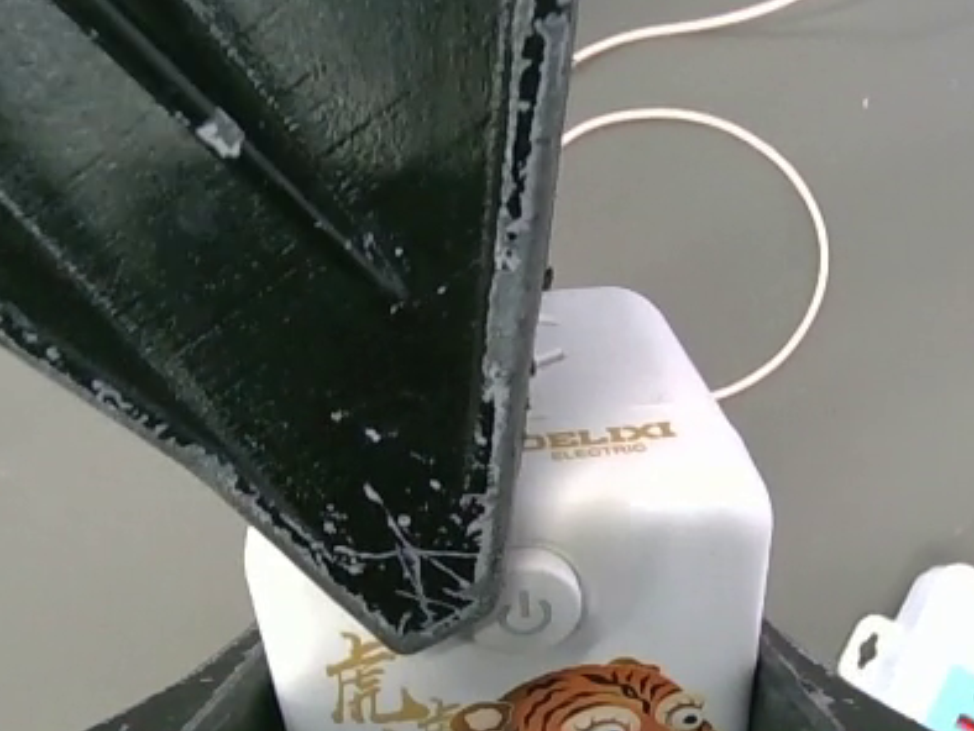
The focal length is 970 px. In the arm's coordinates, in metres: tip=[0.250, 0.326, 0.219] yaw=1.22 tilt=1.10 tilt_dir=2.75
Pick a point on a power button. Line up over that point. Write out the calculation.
Power button: pixel (503, 635)
Going straight down, the gripper lands at: (526, 625)
Error right in the image ≈ -0.006 m
Error up in the image ≈ -0.007 m
Image right, in the arm's axes = (cos(yaw), sin(yaw)) = (cos(1.22), sin(1.22)) = (0.344, 0.939)
Image up, in the arm's axes = (-sin(yaw), cos(yaw)) = (-0.939, 0.344)
Move = error right × image right + error up × image up = -0.006 × (0.344, 0.939) + (-0.007) × (-0.939, 0.344) = (0.005, -0.008) m
Goal = tip + move = (0.250, 0.326) + (0.005, -0.008) = (0.255, 0.318) m
Length of the move = √(0.005² + (-0.008)²) = 0.009 m
Lined up to begin with (within 0.02 m)? 0.009 < 0.02, so yes
